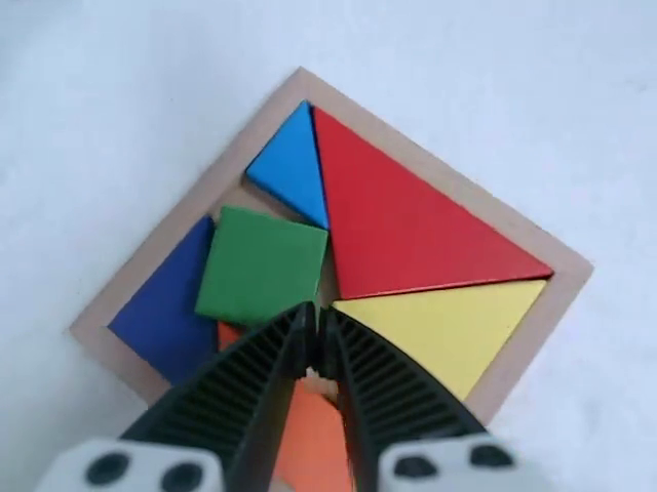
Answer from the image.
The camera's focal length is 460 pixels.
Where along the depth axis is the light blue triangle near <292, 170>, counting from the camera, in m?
around 0.160 metres

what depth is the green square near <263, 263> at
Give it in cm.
around 14.8 centimetres

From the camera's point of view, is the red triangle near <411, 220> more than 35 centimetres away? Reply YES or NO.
NO

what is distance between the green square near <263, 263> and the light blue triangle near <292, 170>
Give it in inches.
around 1.4 inches

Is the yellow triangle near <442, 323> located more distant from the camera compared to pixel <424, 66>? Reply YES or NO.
NO

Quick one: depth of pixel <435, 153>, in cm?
around 16.9 centimetres

